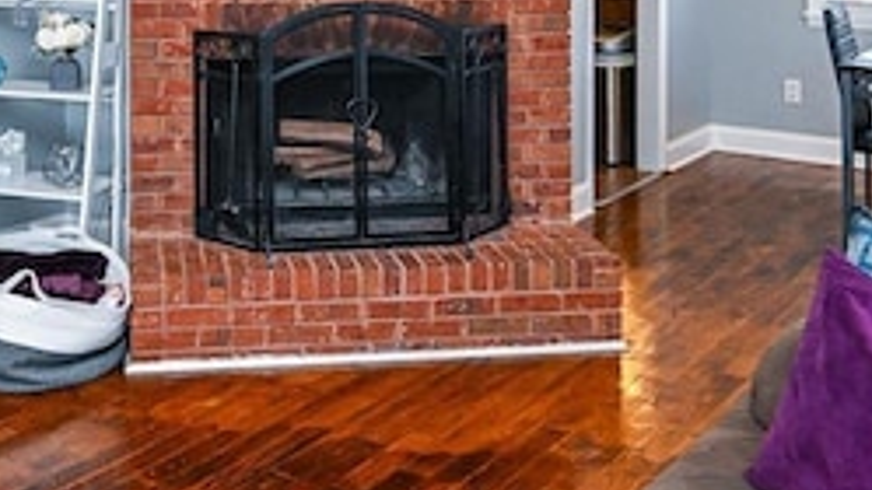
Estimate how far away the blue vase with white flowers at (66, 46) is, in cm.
520.7
